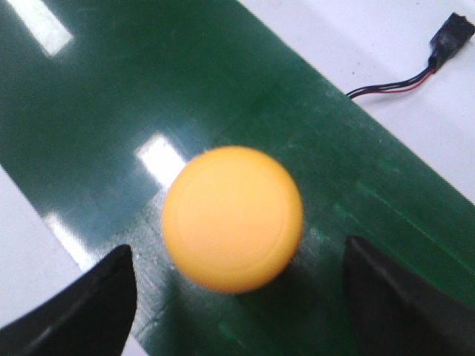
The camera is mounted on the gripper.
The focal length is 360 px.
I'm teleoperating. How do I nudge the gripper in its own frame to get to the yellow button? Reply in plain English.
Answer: 0.1 inches left, 1.0 inches up and 0.5 inches back to reach the yellow button.
